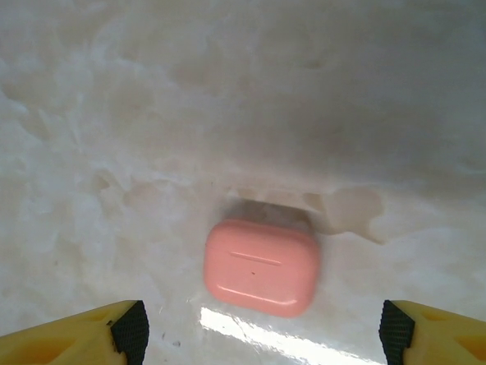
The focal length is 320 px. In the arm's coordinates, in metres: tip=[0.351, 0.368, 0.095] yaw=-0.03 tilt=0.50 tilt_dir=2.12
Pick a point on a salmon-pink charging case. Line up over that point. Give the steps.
Salmon-pink charging case: at (261, 268)
Where the gripper would land: (301, 264)
Offset right in the picture ≈ -0.020 m
Offset up in the picture ≈ -0.003 m
Picture right, in the arm's axes = (cos(yaw), sin(yaw)) = (cos(-0.03), sin(-0.03)) = (1.000, -0.030)
Picture up, in the arm's axes = (-sin(yaw), cos(yaw)) = (0.030, 1.000)
Move = offset right * picture right + offset up * picture up = -0.020 * (1.000, -0.030) + (-0.003) * (0.030, 1.000) = (-0.020, -0.002) m
New position = tip + move = (0.351, 0.368) + (-0.020, -0.002) = (0.331, 0.366) m
Distance to move = sqrt((-0.020)^2 + (-0.002)^2) = 0.02010 m
Already lined up (within 0.02 m)? 0.02010 >= 0.02, so no
